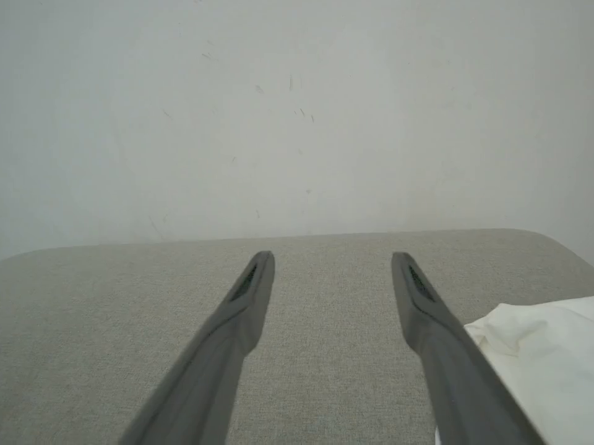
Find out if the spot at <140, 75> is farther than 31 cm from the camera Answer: Yes.
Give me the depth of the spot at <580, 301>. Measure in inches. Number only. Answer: 9.2
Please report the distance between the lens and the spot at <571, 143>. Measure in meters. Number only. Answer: 0.529
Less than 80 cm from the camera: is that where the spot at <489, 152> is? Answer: Yes.
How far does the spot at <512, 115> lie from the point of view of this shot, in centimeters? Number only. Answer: 53.0
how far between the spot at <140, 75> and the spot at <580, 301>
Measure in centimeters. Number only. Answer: 76.1
